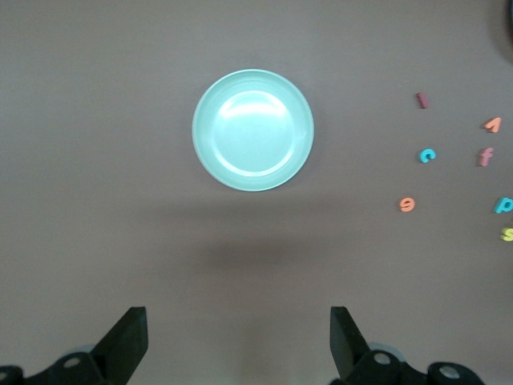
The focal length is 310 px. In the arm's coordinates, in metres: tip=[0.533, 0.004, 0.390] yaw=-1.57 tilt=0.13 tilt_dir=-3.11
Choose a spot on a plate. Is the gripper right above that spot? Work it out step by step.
Plate: pixel (253, 120)
Going straight down, the gripper lands at: (251, 184)
Offset right in the picture ~ 0.006 m
Offset up in the picture ~ 0.106 m
Picture right, in the arm's axes = (cos(yaw), sin(yaw)) = (cos(-1.57), sin(-1.57)) = (0.001, -1.000)
Picture up, in the arm's axes = (-sin(yaw), cos(yaw)) = (1.000, 0.001)
Move = offset right * picture right + offset up * picture up = 0.006 * (0.001, -1.000) + 0.106 * (1.000, 0.001) = (0.106, -0.006) m
Target = tip + move = (0.533, 0.004) + (0.106, -0.006) = (0.639, -0.002) m
Length of the move = sqrt(0.106**2 + (-0.006)**2) = 0.106 m
Lined up (within 0.02 m)? 0.106 >= 0.02, so no
